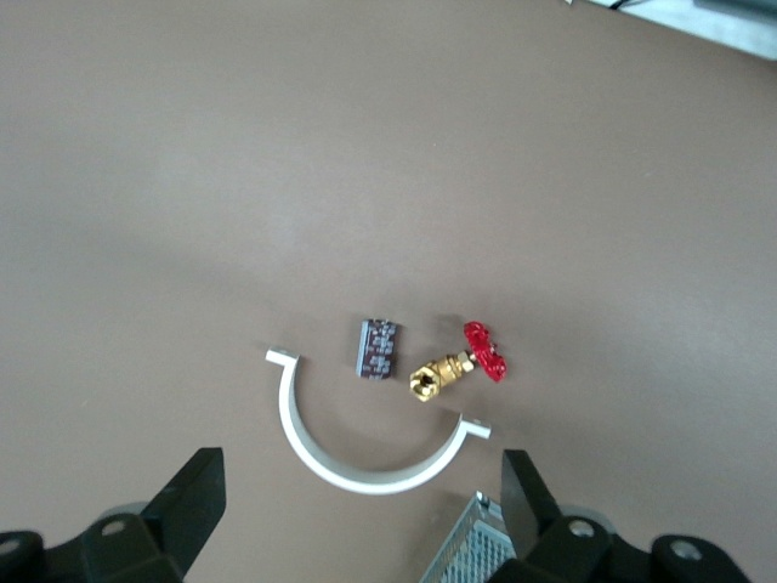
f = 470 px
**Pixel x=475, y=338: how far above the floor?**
0.037 metres

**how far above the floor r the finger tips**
0.247 metres

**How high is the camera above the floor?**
0.405 metres

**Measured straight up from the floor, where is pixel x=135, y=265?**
0.000 metres

